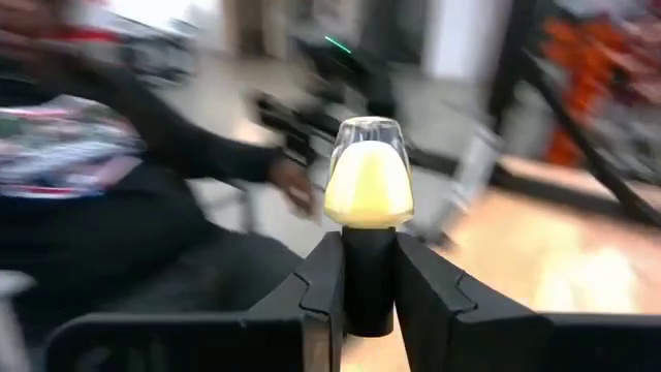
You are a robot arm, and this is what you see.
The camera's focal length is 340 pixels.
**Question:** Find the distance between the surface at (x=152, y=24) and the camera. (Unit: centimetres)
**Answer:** 362.8 cm

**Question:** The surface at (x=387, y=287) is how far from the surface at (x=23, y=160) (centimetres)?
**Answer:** 56.1 cm

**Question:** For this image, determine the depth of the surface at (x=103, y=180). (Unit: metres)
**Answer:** 0.506 m

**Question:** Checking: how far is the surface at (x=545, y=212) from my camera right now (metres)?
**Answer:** 0.557 m

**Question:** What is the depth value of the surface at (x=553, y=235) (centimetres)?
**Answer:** 49.3 cm

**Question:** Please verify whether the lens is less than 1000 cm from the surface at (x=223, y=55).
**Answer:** Yep

